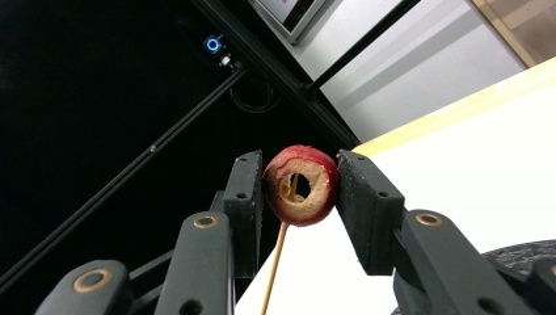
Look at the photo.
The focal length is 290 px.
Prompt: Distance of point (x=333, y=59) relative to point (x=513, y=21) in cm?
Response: 78.8

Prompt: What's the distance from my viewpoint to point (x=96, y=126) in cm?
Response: 114.1

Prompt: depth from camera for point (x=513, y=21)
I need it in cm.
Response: 111.2

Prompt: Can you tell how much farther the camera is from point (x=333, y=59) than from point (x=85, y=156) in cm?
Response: 51.3

